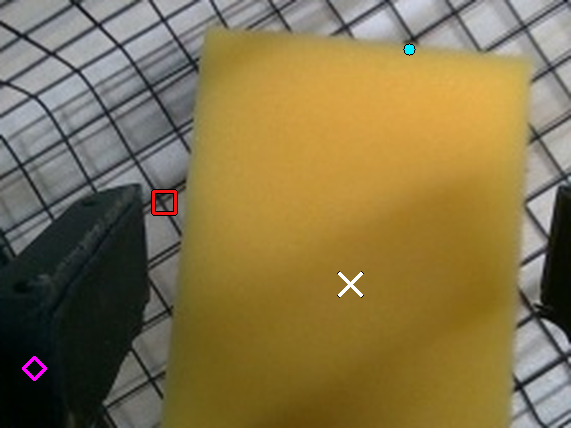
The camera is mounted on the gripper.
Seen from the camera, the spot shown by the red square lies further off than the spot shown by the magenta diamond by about 8.0 cm.
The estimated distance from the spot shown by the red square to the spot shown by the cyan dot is 7.4 cm.
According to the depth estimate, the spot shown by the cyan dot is 11.0 cm from the camera.
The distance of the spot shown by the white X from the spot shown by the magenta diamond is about 5.9 cm.
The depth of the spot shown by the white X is 10.7 cm.
